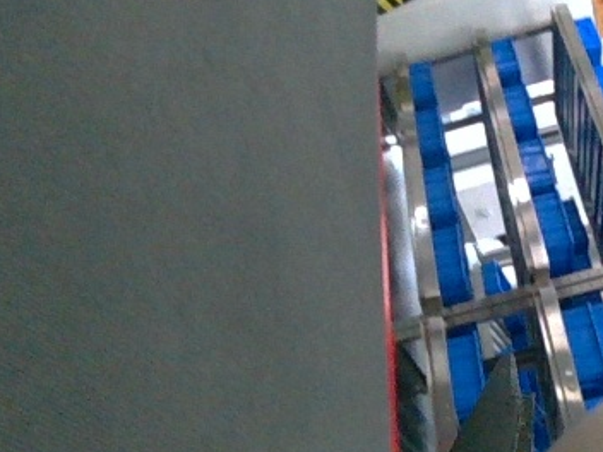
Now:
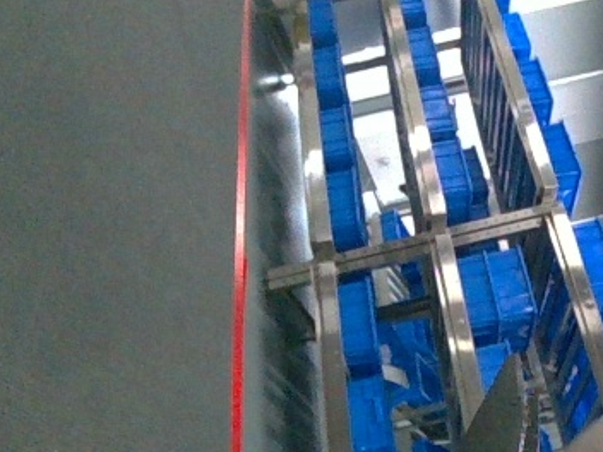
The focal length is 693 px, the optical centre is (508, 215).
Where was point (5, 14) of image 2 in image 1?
[230, 155]
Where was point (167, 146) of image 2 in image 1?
[333, 242]
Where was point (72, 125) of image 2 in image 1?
[273, 238]
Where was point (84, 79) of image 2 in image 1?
[278, 196]
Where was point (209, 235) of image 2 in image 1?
[366, 316]
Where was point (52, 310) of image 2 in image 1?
[271, 398]
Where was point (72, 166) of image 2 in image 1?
[276, 273]
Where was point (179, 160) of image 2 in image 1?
[341, 252]
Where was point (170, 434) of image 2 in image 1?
out of view
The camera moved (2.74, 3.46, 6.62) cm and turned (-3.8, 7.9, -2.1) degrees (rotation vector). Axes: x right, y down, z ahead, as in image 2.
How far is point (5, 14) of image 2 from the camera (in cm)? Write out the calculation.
In image 1: (230, 155)
Lens distortion: too large to triangulate
Depth ≈ 40.6 cm
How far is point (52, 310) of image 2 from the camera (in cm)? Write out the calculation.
In image 1: (271, 398)
Lens distortion: too large to triangulate
Depth ≈ 38.4 cm
